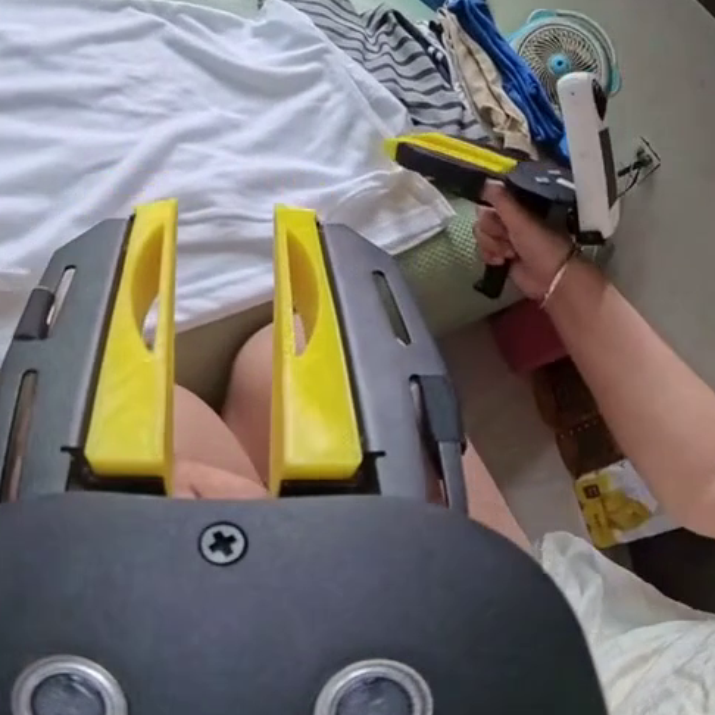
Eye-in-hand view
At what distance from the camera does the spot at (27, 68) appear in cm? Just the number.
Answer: 20.8
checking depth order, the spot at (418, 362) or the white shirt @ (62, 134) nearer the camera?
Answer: spot at (418, 362)
